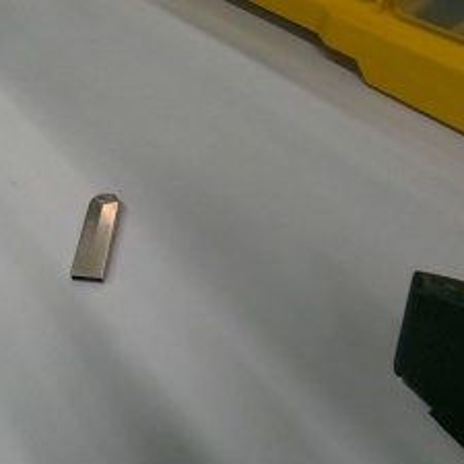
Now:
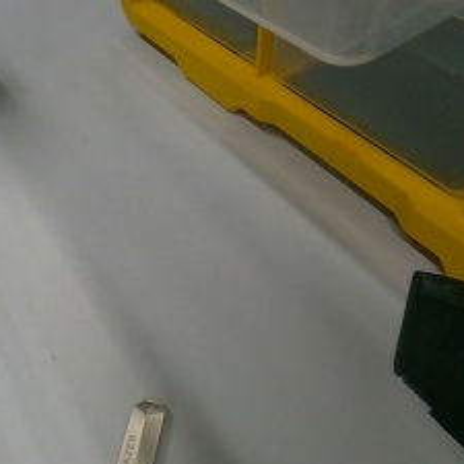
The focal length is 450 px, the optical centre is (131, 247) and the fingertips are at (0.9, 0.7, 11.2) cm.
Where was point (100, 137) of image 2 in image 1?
[46, 14]
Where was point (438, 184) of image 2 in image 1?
out of view
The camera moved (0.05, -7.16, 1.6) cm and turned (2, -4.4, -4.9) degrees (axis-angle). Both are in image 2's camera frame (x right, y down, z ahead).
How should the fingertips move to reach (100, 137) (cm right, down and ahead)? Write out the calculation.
In image 1: (46, 14)
Lens distortion: small
Corrected for the turn = (46, 14) rotated by (-2, 4.4, 4.9) degrees = (101, 31)
Parallax in y = 31 - 137 = -106 px
Pixels from centre = 31 - 247 = -216 px
Depth = (focal length * move down - pixels from centre * move ahead) / parallax = (450 * (-7.16) - (-216) * 1.6) / (-106) = (-3222 - (-345.6)) / (-106) = -2876.4 / (-106) = 27.1 cm
Right of the camera = (x - centre x) * depth / focal length = (100 - 131) * 27.1 / 450 = -1.9 cm
Down from the camera = (y - centre y) * depth / focal length = (137 - 247) * 27.1 / 450 = -6.6 cm
Offset = (right, down, depth) - fingertips = (-1.9, -6.6, 27.1) - (0.9, 0.7, 11.2) = (-2.8, -7.3, 15.9) cm
Would the fingertips close on that exact spot? no
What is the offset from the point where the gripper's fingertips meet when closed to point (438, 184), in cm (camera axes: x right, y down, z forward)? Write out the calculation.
In image 1: out of view, so can't triangulate
Estimated depth ~ 17.6 cm
Right of the camera = (x - centre x) * depth / focal length = (438 - 131) * 17.6 / 450 = 12.0 cm
Down from the camera = (y - centre y) * depth / focal length = (184 - 247) * 17.6 / 450 = -2.5 cm
Offset = (right, down, depth) - fingertips = (12.0, -2.5, 17.6) - (0.9, 0.7, 11.2) = (11.1, -3.2, 6.4) cm
Would the fingertips close on that exact spot? no
